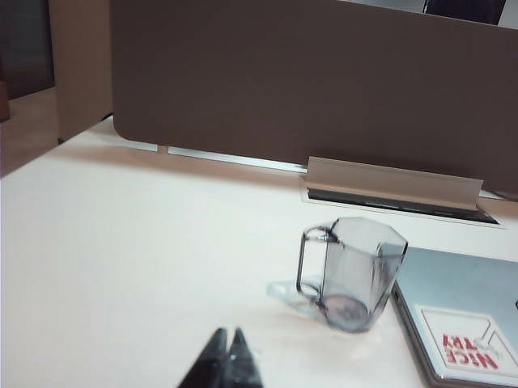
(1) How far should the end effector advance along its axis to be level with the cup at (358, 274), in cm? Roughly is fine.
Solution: The cup at (358, 274): 22 centimeters.
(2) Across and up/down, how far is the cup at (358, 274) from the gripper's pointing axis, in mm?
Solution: It's 98 millimeters to the right and 165 millimeters down in the gripper's frame.
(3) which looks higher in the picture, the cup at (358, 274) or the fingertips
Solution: The cup at (358, 274) is higher in the picture.
